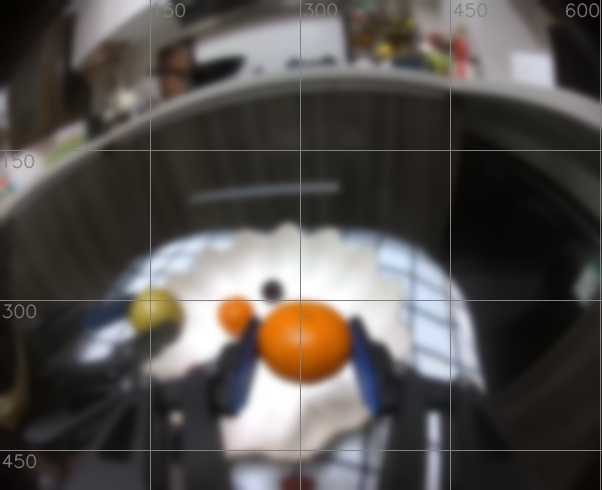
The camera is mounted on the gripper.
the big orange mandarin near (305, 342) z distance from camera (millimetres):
92
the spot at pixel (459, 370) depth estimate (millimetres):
187
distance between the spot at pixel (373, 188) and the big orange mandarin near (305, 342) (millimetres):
725
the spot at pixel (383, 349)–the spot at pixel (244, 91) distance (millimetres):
748
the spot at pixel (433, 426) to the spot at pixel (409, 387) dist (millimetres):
164
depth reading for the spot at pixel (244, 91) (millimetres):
552
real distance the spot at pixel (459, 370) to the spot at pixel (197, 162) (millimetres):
894
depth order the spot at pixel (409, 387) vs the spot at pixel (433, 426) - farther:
spot at pixel (433, 426)
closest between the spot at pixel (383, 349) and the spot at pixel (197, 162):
spot at pixel (383, 349)
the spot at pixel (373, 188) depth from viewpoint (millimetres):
725
